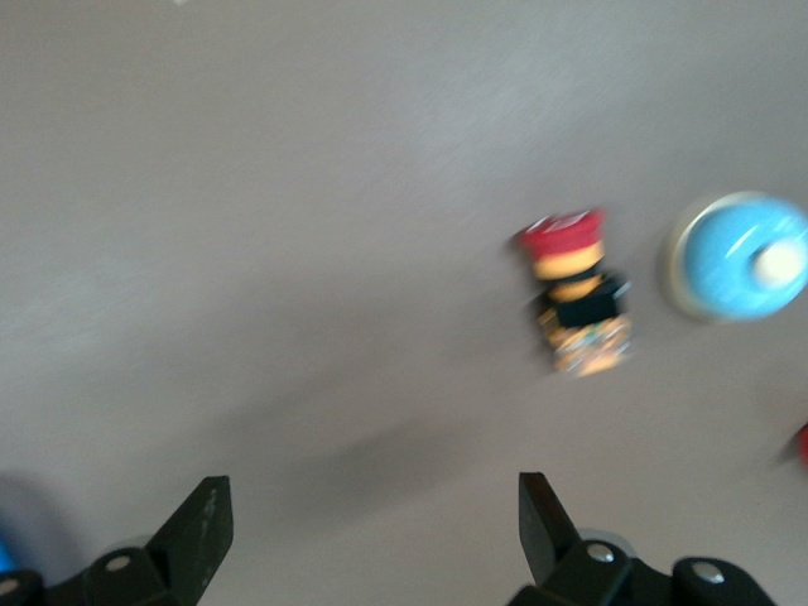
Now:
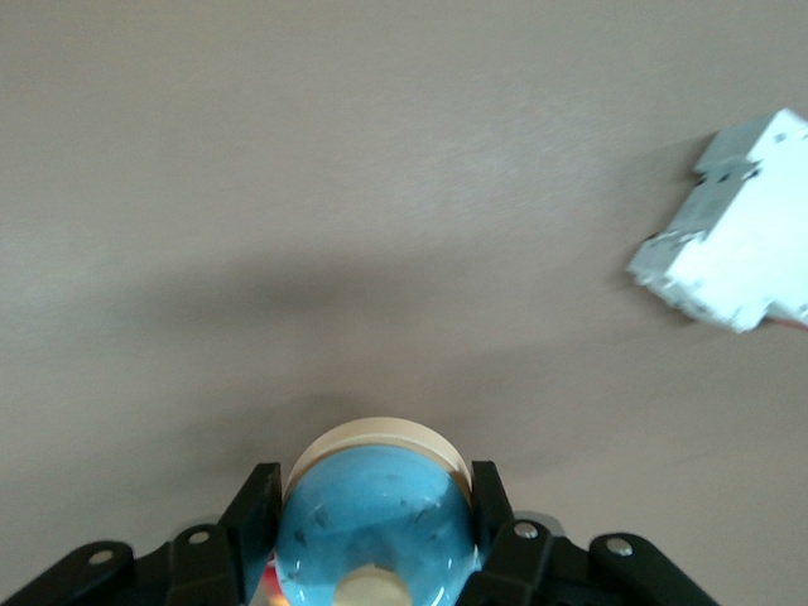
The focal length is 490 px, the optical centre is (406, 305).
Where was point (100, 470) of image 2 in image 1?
[358, 203]
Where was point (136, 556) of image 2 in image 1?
on the gripper
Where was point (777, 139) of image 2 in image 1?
out of view
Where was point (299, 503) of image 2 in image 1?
moved
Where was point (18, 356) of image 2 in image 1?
[273, 104]
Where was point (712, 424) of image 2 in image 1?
out of view
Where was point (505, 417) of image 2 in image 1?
[719, 82]
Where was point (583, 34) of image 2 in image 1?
out of view
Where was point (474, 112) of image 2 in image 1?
out of view
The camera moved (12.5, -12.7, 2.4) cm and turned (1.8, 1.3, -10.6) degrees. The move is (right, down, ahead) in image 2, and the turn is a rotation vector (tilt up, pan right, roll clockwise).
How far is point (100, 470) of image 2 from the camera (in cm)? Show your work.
In image 1: (358, 203)
Lens distortion: small
Corrected for the turn = (358, 203) rotated by (-1.8, -1.3, 10.6) degrees = (365, 211)
Disparity in x = 365 − 100 = 265 px
Pixels from centre = 365 − 406 = -41 px
Depth = (focal length × move right − pixels from centre × move ahead) / disparity = (490 × 12.5 − (-41) × 2.4) / 265 = (6125 − (-98.4)) / 265 = 6223.4 / 265 = 23.5 cm
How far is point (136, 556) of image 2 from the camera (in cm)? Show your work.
In image 1: it moves with the camera, so can't triangulate
Estimated depth ≈ 23.7 cm
